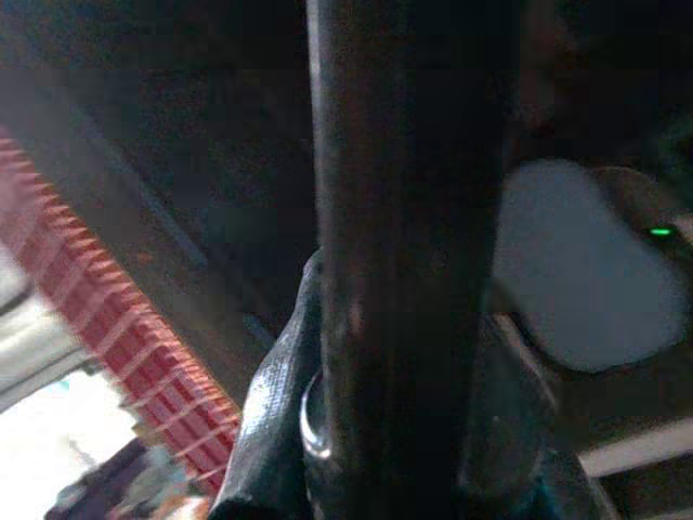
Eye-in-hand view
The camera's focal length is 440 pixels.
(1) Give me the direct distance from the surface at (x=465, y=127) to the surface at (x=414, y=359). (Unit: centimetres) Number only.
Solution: 3.0
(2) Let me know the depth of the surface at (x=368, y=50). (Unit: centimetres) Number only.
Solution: 4.8
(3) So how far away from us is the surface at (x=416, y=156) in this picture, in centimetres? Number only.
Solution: 5.0
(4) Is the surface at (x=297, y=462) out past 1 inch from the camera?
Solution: Yes
